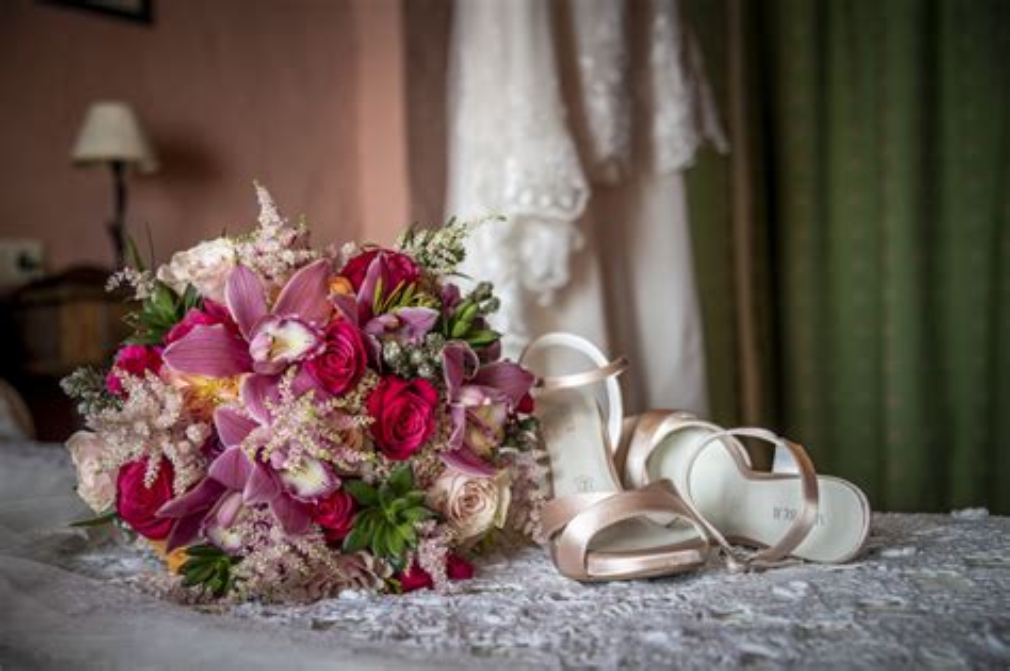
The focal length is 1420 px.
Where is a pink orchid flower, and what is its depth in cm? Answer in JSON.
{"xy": [258, 326], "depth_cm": 85.4}
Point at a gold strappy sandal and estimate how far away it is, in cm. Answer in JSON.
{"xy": [746, 491], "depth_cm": 95.5}
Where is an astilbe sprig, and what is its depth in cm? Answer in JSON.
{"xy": [152, 431], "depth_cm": 85.1}
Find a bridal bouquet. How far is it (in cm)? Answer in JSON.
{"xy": [312, 418], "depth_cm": 83.7}
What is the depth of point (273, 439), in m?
0.83
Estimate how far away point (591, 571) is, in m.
0.85
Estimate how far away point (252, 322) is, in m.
0.86
